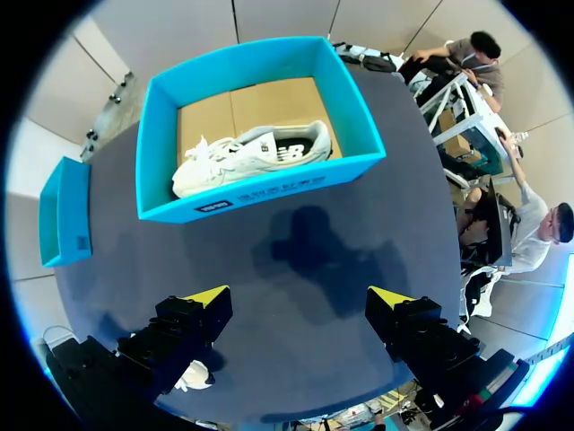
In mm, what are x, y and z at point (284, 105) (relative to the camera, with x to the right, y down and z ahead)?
(-33, -260, 368)

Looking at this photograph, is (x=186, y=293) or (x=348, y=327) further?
(x=348, y=327)

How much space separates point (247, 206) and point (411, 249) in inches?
14.75

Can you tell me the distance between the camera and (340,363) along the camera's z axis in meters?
0.35

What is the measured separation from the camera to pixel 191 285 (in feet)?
1.10

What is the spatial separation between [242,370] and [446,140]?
145.8cm

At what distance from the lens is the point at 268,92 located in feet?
1.20

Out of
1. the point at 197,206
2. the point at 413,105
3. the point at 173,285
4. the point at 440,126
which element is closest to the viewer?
the point at 197,206

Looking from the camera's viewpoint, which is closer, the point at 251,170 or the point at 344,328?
the point at 251,170

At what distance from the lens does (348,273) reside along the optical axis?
367mm

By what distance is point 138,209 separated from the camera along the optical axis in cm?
20.2

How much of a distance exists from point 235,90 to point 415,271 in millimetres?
619

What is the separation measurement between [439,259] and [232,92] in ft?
2.21

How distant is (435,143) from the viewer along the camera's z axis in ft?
3.03

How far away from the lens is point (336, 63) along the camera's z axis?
251 mm

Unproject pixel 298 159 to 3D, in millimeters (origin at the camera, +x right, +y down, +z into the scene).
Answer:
(-2, -91, 270)

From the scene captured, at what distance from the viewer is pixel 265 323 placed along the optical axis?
1.133 ft
